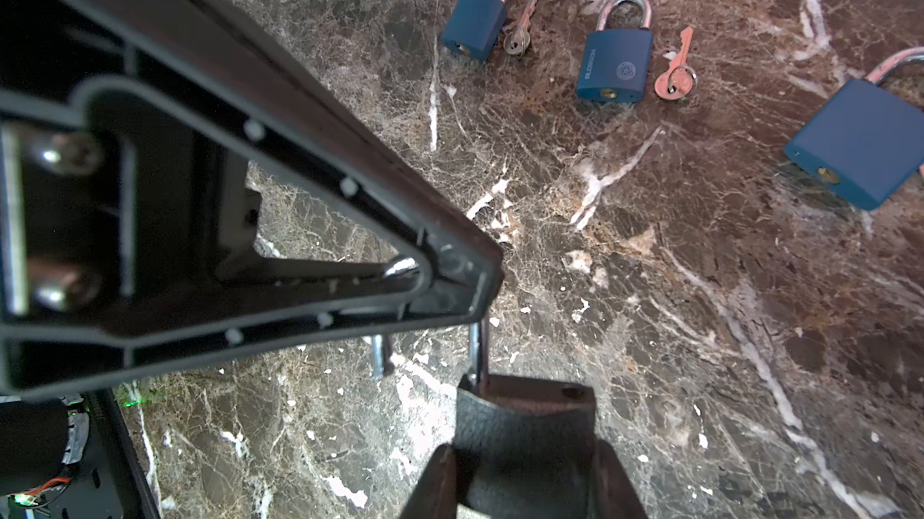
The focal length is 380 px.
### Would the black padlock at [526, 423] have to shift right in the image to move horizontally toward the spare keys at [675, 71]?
Yes

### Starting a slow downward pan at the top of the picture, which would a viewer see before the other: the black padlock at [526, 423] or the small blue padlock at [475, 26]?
The small blue padlock

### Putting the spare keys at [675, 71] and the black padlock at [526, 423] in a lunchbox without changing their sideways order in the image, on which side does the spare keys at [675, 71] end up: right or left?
Right

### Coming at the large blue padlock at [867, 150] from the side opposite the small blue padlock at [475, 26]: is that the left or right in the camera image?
Right

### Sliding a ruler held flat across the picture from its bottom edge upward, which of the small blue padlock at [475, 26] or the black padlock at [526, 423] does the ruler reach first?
The black padlock

